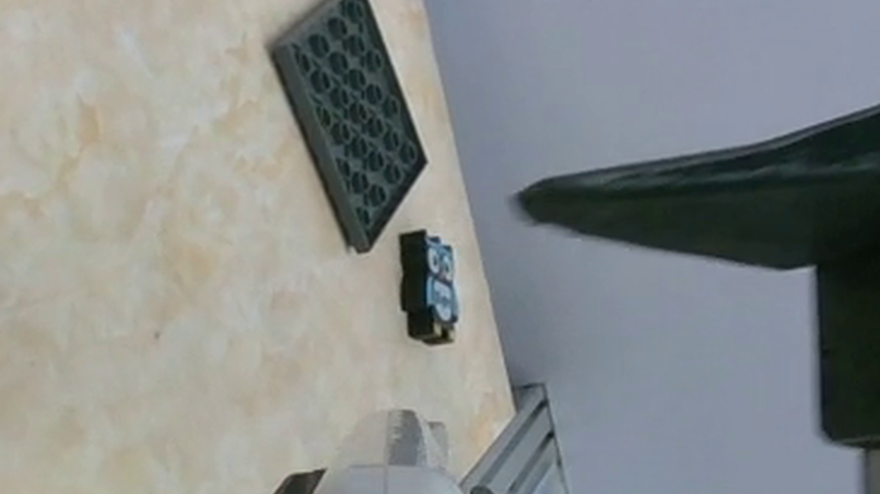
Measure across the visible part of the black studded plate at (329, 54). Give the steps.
True span ≈ 13.3 cm
Opposite edges: (313, 10), (392, 215)
Span in pixels = √((392 − 313)² + (215 − 10)²) = 220 px
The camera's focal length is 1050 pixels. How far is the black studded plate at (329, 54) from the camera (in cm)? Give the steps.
Depth = focal length × true span / span in pixels = 1050 × 13.3 / 220 = 63.5 cm
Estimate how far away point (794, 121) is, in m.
0.772
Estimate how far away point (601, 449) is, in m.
0.923
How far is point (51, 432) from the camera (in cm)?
38.2
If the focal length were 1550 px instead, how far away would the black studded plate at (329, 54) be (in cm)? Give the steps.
Depth = focal length × true span / span in pixels = 1550 × 13.3 / 220 = 93.7 cm
